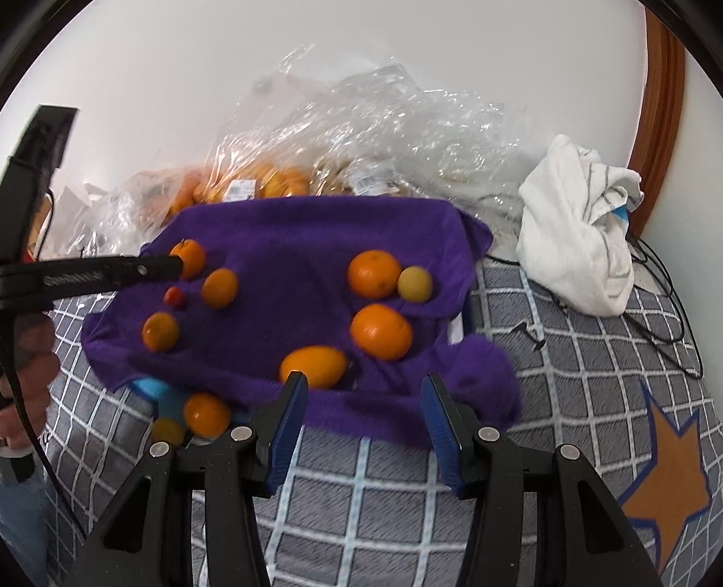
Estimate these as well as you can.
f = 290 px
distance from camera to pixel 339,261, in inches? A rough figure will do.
Somewhere near 10 in.

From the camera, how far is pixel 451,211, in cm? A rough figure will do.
26 cm.

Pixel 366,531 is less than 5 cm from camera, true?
nope

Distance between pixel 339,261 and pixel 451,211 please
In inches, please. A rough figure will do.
Approximately 5 in.

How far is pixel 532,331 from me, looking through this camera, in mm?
Depth: 194 mm.

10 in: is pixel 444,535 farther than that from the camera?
nope

